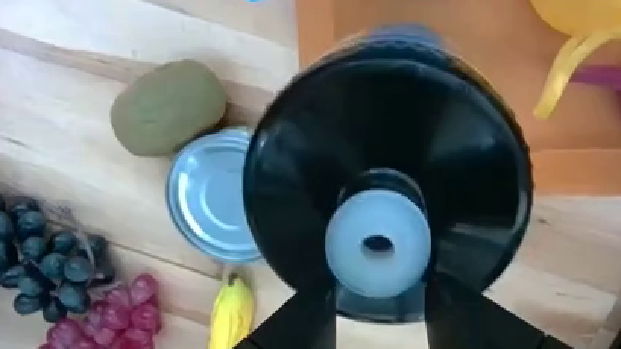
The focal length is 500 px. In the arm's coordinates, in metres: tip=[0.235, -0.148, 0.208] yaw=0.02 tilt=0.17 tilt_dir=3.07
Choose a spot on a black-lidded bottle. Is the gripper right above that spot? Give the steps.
Black-lidded bottle: pixel (386, 196)
Spot straight below the gripper: (420, 131)
Gap right in the picture: about -0.001 m
Gap up in the picture: about 0.025 m (as if seen from straight overhead; perspective puts the point's pixel below the landing spot)
Picture right, in the arm's axes = (cos(yaw), sin(yaw)) = (cos(0.02), sin(0.02)) = (1.000, 0.020)
Picture up, in the arm's axes = (-sin(yaw), cos(yaw)) = (-0.020, 1.000)
Move = gap right * picture right + gap up * picture up = -0.001 * (1.000, 0.020) + 0.025 * (-0.020, 1.000) = (-0.002, 0.025) m
Target = tip + move = (0.235, -0.148) + (-0.002, 0.025) = (0.233, -0.123) m
Distance to move = sqrt((-0.002)^2 + 0.025^2) = 0.025 m
Lined up (within 0.02 m)? 0.025 >= 0.02, so no
